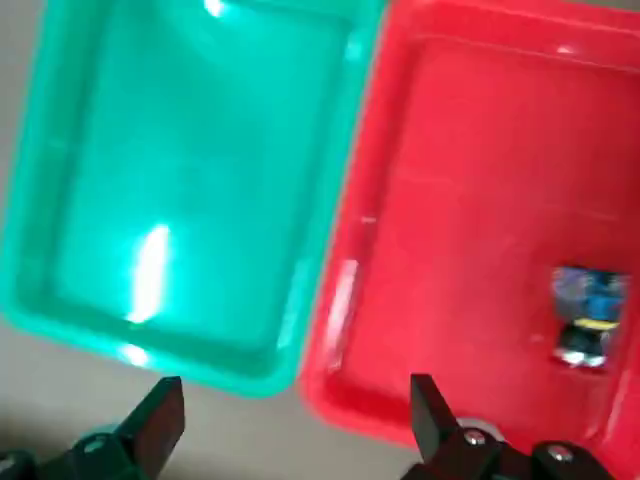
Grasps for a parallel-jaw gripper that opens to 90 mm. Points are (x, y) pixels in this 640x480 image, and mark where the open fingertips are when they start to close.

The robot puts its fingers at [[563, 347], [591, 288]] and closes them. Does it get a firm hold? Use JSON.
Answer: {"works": false, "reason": "too_narrow"}

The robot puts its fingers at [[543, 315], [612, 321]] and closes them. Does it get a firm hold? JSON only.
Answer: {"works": true}

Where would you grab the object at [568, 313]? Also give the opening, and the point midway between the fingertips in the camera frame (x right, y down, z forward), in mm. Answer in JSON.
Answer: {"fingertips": [[572, 376], [580, 257]], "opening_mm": 89, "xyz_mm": [190, 57, 286]}

